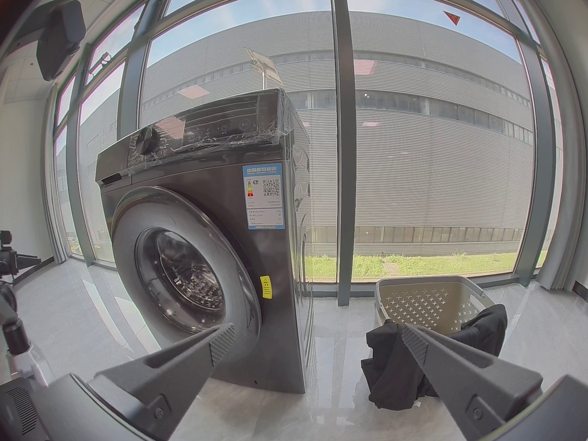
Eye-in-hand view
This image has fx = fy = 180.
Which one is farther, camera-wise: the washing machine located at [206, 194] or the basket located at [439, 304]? basket
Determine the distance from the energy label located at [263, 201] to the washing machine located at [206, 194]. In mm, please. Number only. 114
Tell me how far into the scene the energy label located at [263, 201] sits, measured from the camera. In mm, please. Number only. 294
